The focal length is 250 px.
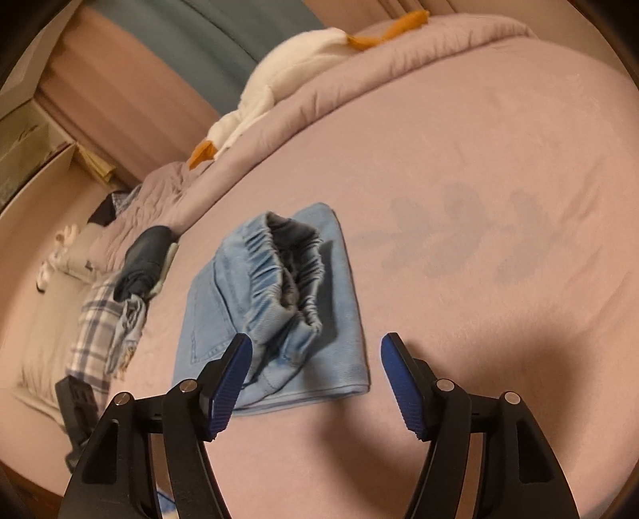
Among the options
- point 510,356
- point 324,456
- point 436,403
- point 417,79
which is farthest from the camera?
point 417,79

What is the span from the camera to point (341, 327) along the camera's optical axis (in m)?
0.15

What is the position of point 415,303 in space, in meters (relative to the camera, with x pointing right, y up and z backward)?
(0.057, -0.019, -0.137)

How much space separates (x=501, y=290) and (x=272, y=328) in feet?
0.43

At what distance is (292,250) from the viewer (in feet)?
0.60

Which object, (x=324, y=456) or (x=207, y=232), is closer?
(x=324, y=456)

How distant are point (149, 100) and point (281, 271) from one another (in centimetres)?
151.7

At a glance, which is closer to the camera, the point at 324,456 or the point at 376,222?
the point at 324,456

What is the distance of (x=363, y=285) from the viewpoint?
0.17 m

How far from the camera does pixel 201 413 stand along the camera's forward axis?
0.06 meters

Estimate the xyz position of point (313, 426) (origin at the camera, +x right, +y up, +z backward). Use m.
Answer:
(-0.003, -0.094, -0.126)

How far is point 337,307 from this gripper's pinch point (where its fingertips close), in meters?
0.04

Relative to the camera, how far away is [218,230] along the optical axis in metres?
0.47

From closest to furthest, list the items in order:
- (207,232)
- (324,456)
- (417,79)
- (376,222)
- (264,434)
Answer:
(324,456)
(264,434)
(376,222)
(417,79)
(207,232)

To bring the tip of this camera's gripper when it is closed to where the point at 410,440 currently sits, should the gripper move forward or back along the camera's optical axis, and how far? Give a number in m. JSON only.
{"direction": "back", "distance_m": 0.037}

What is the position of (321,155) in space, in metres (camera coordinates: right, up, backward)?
(0.003, 0.170, -0.335)

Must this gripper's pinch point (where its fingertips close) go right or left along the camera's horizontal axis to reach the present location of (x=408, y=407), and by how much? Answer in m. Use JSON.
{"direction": "right", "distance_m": 0.031}

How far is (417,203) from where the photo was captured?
6.94 inches

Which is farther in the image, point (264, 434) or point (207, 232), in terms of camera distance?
point (207, 232)

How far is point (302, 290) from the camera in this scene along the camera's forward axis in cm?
16.3

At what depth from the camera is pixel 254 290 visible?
0.15 m

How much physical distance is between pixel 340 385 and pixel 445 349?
0.06 m

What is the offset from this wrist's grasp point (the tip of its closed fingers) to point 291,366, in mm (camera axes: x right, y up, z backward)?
(-18, -22, -13)

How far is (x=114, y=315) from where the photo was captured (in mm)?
567

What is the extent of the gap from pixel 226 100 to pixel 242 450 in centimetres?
141.0

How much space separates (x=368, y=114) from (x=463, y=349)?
37.3cm

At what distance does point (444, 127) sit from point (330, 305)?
22.5cm
